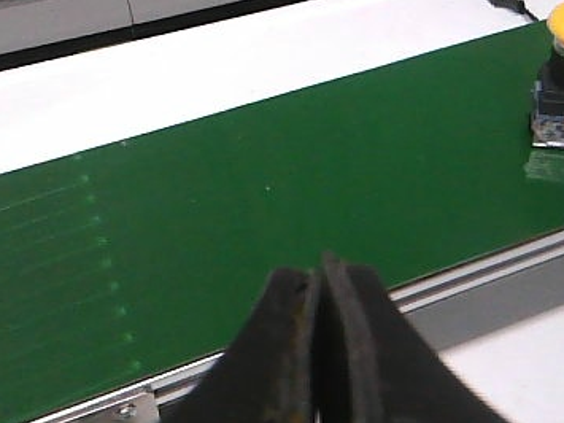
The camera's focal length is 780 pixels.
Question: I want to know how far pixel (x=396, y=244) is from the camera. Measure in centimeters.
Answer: Estimated at 37.7 centimeters.

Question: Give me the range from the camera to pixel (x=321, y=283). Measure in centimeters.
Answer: Around 11.6 centimeters.

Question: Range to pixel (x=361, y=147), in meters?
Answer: Maybe 0.420 meters.

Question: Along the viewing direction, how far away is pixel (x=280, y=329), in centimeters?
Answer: 9.8 centimeters.

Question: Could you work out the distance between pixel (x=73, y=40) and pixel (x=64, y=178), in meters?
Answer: About 0.218 meters.

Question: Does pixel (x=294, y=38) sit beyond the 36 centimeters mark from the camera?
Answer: yes

